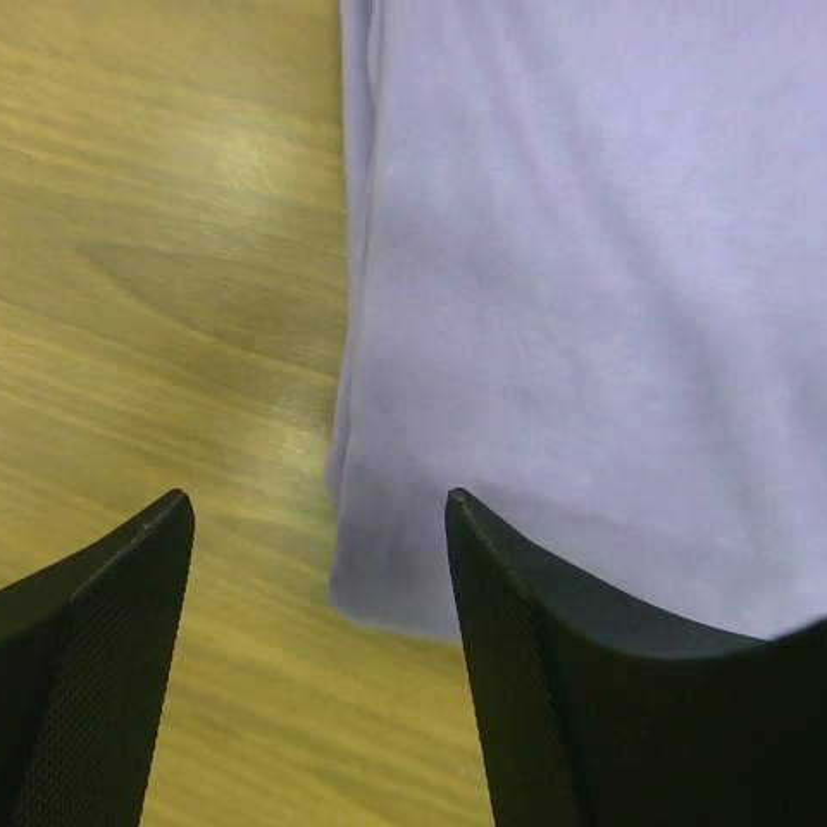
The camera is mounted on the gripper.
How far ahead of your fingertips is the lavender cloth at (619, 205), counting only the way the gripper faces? 7.1 cm
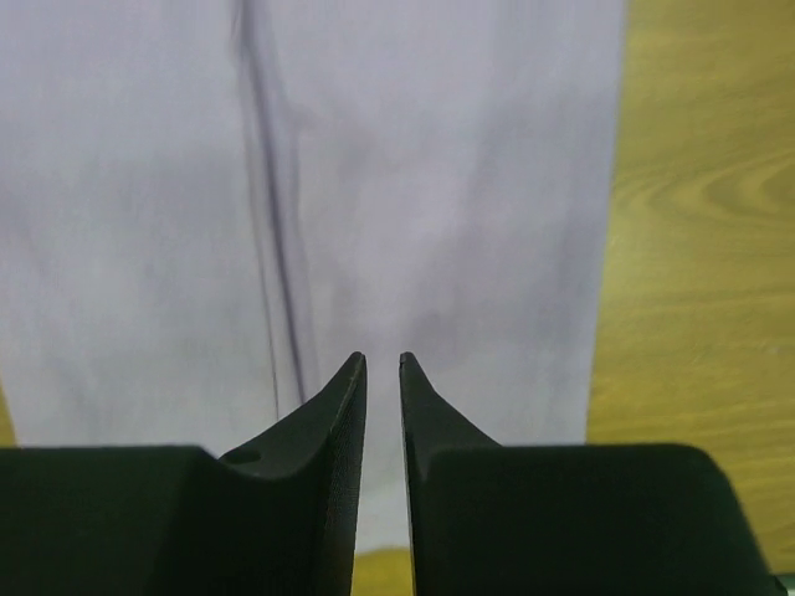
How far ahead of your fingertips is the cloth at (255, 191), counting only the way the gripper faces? 5.9 cm
